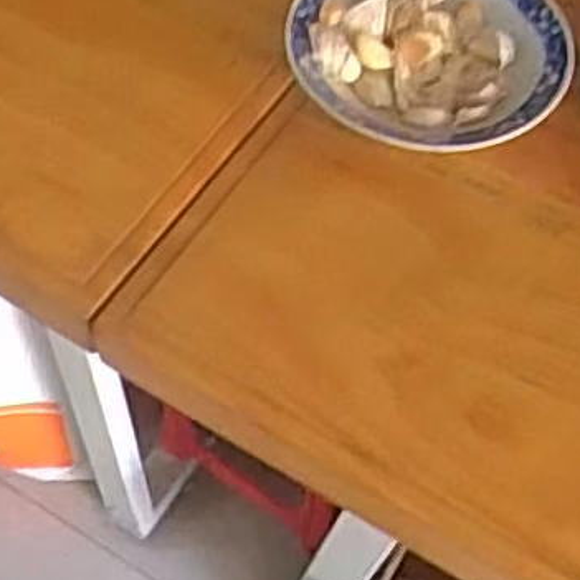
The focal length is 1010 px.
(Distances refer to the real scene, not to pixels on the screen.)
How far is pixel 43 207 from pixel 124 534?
0.711 m

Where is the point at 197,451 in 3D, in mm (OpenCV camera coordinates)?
(-108, 189, 1187)

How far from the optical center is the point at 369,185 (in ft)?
1.990

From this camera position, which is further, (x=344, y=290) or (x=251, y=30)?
(x=251, y=30)

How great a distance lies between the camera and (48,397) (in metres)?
1.092

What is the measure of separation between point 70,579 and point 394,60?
0.820 metres

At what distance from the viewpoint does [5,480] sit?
122.0 centimetres

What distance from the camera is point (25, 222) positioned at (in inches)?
22.78

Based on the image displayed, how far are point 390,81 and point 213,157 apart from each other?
0.384 ft

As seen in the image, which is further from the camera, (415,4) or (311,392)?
(415,4)

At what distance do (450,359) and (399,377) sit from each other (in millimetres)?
31

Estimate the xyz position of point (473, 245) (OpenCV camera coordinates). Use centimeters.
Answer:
(10.7, -2.6, 58.7)

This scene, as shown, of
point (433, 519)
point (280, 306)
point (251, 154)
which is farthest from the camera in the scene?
point (251, 154)

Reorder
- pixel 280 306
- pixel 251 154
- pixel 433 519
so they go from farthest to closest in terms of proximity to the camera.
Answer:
pixel 251 154 → pixel 280 306 → pixel 433 519

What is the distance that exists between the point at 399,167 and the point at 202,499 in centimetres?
71.3

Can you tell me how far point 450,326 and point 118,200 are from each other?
0.203m

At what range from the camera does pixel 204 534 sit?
47.60 inches

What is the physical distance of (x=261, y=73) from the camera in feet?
2.123

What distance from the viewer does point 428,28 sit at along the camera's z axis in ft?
2.052

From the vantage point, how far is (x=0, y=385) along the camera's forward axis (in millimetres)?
1075

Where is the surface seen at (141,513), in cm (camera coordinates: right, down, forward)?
(-17.2, 25.9, 118.1)

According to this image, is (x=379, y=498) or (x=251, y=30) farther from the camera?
(x=251, y=30)

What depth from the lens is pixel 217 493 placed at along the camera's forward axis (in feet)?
4.001
